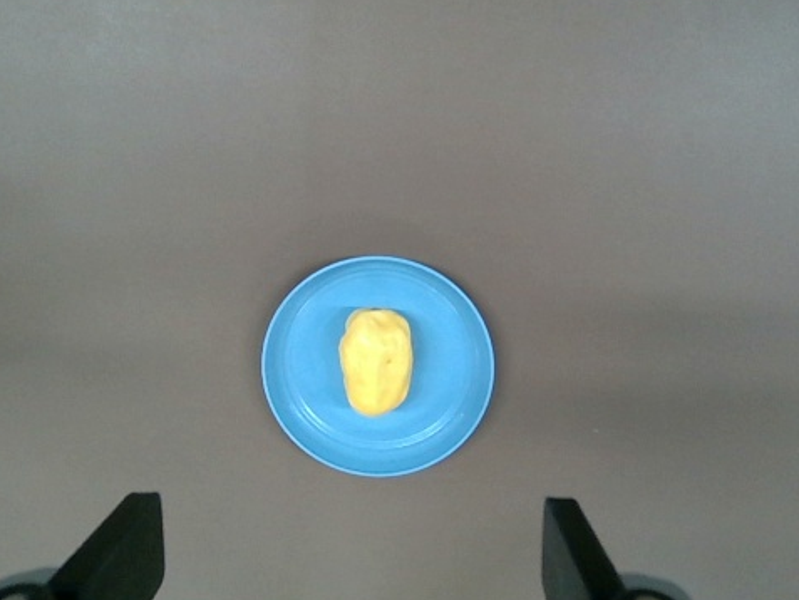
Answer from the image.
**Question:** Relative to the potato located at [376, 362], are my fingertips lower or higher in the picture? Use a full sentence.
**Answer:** The fingertips are lower in the picture.

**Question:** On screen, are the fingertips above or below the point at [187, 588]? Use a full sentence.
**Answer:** In the picture, the fingertips are above the point at [187, 588].

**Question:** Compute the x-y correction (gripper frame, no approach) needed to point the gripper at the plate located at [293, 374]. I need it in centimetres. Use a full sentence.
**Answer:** In the gripper's frame, pointing the fingers straight at the plate located at [293, 374] calls for a shift of 8.0cm left and 7.4cm down.

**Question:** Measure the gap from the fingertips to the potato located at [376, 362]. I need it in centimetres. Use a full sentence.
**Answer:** From the fingertips, the distance to the potato located at [376, 362] comes to 35.3cm.

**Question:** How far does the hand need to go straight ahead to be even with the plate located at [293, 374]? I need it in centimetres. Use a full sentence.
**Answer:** Counting only the direction the gripper points, the plate located at [293, 374] is ahead of the jaw tips by 40.1cm.

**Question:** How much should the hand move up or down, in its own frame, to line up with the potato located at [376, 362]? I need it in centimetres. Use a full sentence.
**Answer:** The gripper's vertical error to the potato located at [376, 362], expressed in its own frame, is 5.0cm down.

